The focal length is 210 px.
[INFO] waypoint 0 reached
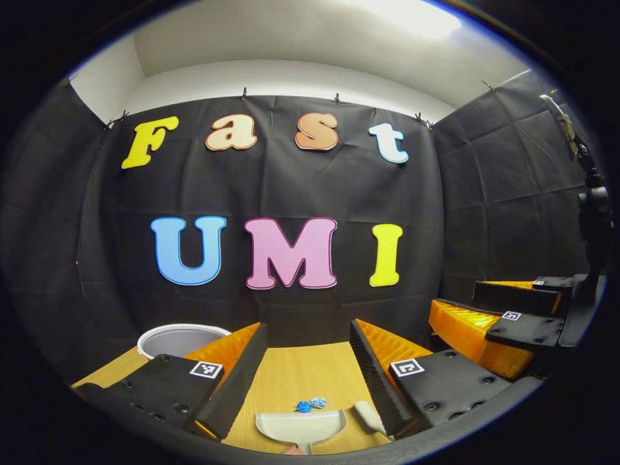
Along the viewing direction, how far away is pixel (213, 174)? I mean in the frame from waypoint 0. 772 mm
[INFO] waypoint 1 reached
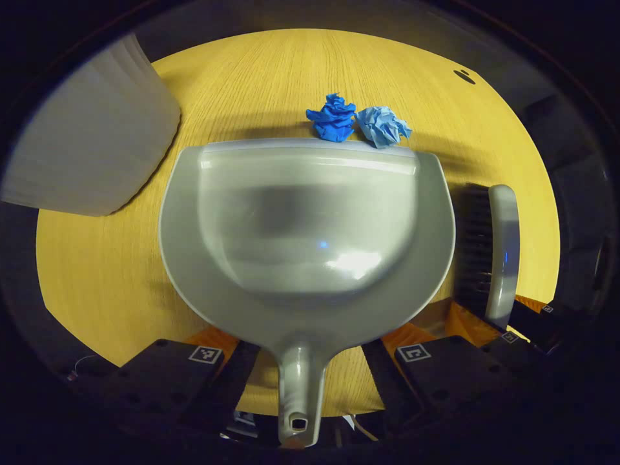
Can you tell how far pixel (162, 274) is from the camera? 140 mm
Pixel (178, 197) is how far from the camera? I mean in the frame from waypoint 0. 716 mm
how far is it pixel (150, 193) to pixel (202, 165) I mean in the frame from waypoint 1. 58 mm
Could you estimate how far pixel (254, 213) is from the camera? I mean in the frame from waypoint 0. 766 mm
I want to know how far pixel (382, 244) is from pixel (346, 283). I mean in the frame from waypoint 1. 46 mm
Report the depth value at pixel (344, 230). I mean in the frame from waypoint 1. 166 mm
